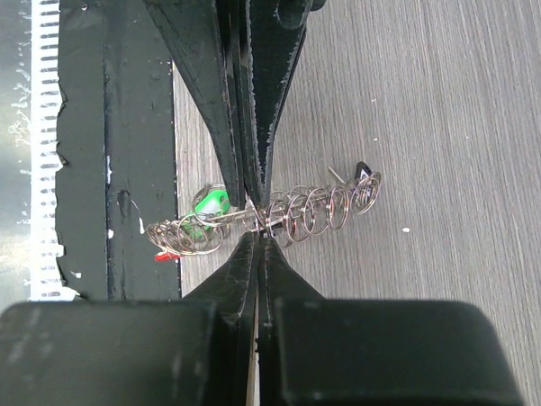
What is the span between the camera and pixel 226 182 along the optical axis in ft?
0.43

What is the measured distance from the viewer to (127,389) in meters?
0.03

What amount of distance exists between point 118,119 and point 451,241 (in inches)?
11.83

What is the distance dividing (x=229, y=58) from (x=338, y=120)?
0.714 ft

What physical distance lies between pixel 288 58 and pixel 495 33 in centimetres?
30.5

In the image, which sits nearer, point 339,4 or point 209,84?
point 209,84

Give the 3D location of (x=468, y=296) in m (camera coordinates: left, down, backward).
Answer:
(-0.160, 0.076, -0.286)

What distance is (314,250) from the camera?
0.29m

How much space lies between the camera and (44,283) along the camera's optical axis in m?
0.29

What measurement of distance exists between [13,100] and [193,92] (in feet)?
0.97

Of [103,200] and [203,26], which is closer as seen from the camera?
[203,26]

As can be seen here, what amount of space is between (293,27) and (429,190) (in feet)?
0.80

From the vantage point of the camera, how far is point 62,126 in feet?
0.99

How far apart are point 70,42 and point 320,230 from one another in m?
0.28

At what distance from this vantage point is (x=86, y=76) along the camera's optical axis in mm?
307

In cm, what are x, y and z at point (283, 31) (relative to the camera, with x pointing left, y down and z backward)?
(-0.3, -4.4, -9.1)

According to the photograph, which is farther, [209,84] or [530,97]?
[530,97]

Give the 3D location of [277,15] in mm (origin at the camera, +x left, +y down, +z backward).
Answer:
(-2, -47, -88)

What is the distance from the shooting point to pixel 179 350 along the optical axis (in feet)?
0.10

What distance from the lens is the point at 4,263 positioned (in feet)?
0.96

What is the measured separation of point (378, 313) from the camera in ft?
0.11
